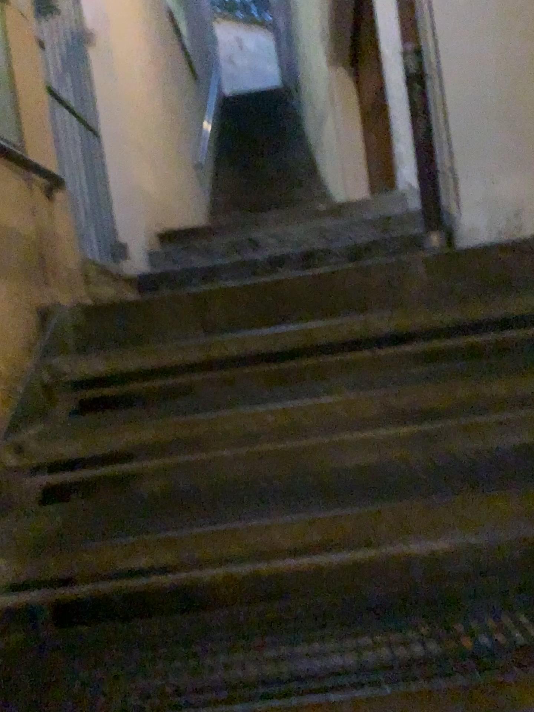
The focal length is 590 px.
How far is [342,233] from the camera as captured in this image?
3648 mm

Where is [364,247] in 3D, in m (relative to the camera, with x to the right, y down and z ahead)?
(0.56, -0.57, 3.36)

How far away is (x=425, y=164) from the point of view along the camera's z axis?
140 inches

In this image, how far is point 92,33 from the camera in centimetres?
344

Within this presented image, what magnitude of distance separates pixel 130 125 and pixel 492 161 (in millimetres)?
2401

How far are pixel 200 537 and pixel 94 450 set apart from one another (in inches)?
17.4

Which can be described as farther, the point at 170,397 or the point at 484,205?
the point at 484,205

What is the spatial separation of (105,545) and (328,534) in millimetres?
451

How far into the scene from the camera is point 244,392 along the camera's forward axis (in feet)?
6.03

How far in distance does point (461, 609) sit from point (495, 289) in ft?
3.78

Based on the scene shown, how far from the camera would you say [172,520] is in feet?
4.08

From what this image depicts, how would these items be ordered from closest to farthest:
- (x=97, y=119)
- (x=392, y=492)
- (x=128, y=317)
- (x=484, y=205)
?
(x=392, y=492) < (x=128, y=317) < (x=484, y=205) < (x=97, y=119)

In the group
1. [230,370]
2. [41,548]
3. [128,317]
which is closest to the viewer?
[41,548]

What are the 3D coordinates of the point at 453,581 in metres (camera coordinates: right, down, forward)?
(0.44, 0.55, 1.40)

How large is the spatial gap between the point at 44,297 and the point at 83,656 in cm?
122

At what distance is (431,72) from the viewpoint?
3.20 m

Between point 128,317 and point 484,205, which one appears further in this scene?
point 484,205

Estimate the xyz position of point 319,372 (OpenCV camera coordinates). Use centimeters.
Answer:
(16, 7, 179)

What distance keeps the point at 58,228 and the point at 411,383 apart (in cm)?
138

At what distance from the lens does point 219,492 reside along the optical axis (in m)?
1.41

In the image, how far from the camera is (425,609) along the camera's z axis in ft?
3.76

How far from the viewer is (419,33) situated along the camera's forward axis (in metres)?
3.31

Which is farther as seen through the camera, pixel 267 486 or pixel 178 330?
pixel 178 330
